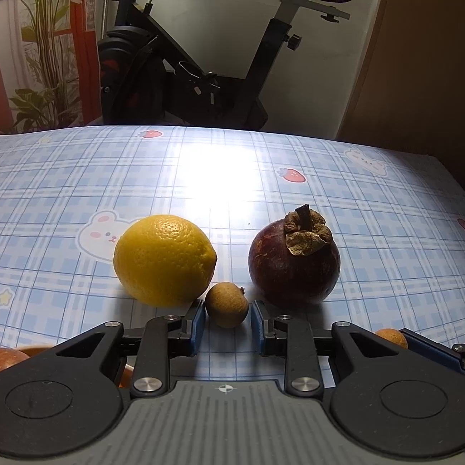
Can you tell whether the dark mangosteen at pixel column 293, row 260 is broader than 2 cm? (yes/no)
yes
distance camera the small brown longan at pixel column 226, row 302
13.9 cm or so.
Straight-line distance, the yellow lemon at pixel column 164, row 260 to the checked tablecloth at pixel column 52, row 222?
Estimated: 14.5 cm.
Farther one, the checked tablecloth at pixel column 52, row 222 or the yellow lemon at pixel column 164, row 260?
The checked tablecloth is the more distant one.
